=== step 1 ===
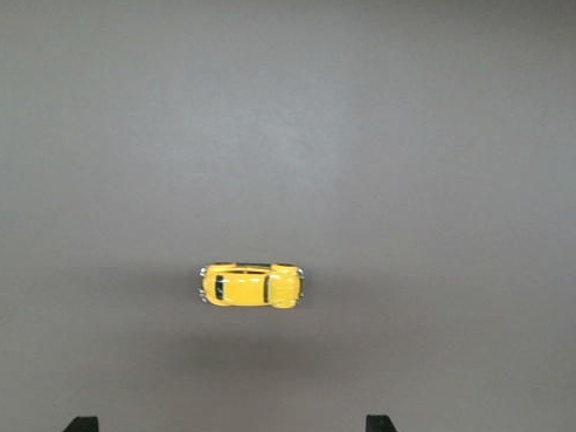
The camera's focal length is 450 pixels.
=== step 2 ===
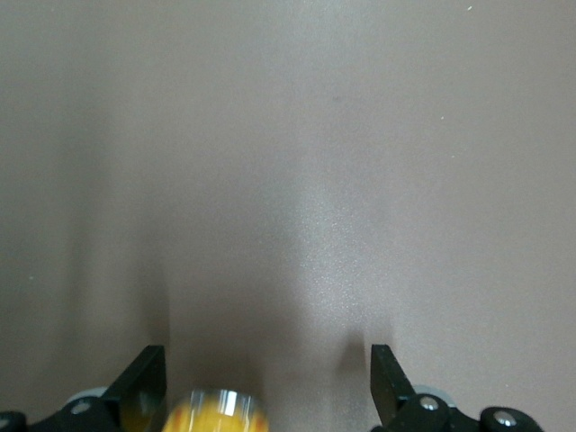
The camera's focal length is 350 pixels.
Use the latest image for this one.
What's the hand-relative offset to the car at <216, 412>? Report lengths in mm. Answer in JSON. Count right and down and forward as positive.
{"right_mm": -18, "down_mm": 10, "forward_mm": -31}

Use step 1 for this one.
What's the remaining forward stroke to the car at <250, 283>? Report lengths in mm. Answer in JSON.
{"answer_mm": 290}

